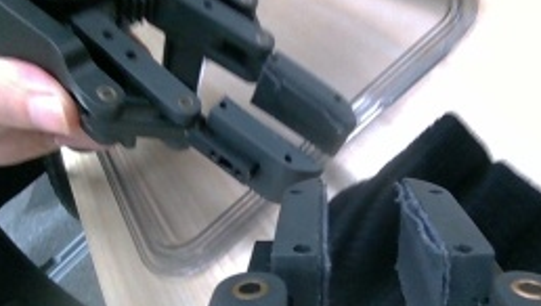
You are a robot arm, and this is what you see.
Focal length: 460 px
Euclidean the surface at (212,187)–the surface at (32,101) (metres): 0.100
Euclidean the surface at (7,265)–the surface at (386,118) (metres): 0.358
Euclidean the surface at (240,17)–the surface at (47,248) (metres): 1.469
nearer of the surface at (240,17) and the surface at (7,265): surface at (240,17)
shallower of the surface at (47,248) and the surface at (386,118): surface at (386,118)
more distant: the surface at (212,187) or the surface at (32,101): surface at (212,187)
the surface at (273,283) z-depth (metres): 0.069
